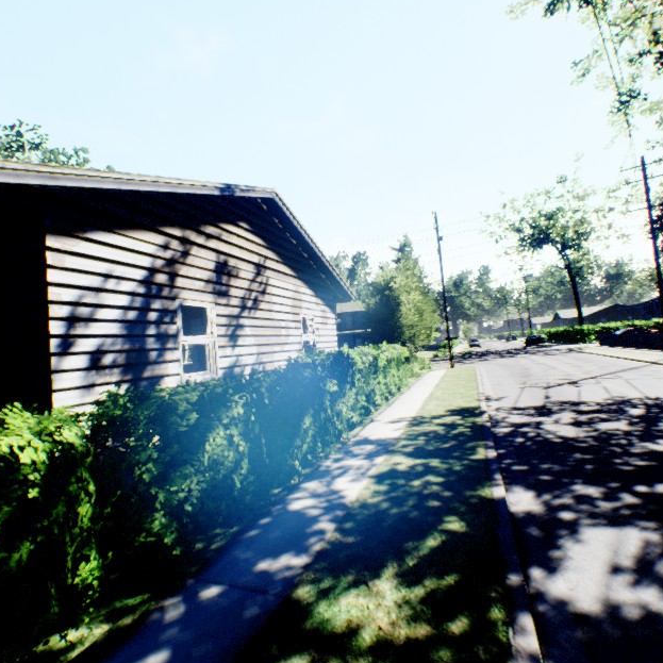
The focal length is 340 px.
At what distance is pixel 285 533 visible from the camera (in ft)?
14.4

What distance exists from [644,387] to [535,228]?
42945mm

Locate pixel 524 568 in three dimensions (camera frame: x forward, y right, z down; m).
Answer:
(3.55, 1.99, 2.45)

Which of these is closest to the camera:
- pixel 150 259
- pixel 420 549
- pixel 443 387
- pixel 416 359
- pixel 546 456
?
pixel 420 549

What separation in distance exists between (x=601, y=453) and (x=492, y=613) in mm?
5165

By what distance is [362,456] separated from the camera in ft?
23.6

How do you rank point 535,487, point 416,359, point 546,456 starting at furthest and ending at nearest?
point 416,359 > point 546,456 > point 535,487

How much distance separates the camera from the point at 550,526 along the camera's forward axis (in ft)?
14.0

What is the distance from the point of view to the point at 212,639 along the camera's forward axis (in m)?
2.86

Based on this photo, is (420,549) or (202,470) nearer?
(420,549)

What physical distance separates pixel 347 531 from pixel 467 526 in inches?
58.2

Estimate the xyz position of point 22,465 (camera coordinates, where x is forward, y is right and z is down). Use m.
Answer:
(2.87, -2.62, 1.13)

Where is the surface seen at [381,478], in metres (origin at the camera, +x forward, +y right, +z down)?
(5.91, 0.86, 2.53)

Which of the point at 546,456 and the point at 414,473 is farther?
the point at 546,456

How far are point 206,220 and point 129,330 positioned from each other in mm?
3111

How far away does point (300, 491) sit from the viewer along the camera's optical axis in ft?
18.7

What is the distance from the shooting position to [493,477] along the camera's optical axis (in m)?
5.56

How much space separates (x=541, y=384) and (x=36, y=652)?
55.1 ft

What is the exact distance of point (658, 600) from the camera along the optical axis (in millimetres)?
3000

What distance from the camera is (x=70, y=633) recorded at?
317 centimetres

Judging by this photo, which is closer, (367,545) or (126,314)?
(367,545)

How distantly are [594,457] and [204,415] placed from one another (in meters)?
6.88

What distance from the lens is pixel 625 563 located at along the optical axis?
138 inches
